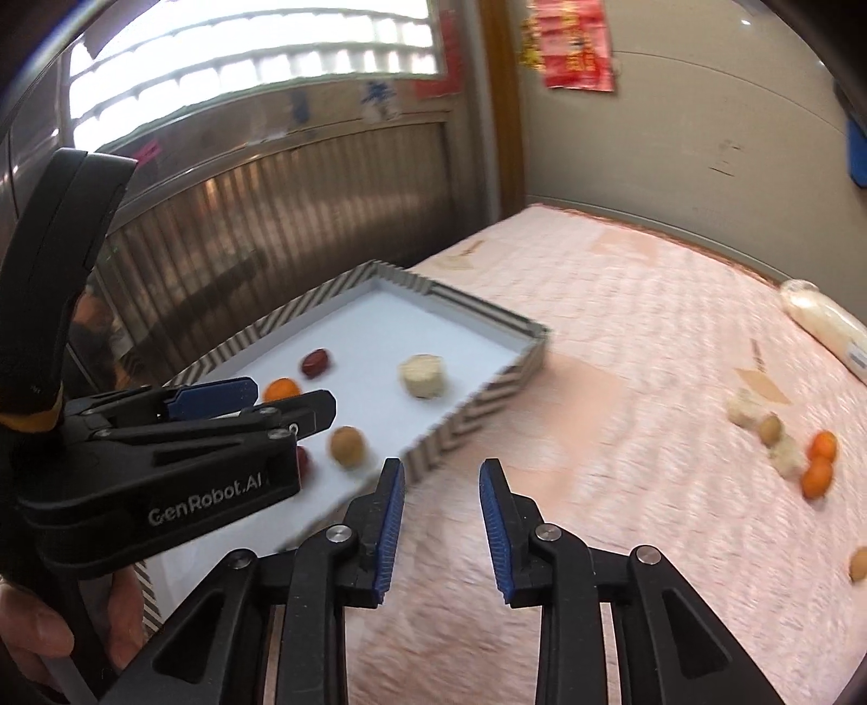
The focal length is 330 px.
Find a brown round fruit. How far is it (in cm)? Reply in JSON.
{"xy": [347, 446], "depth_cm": 19.2}
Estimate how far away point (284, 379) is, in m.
0.236
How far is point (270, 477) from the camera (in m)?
0.078
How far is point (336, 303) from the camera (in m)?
0.343
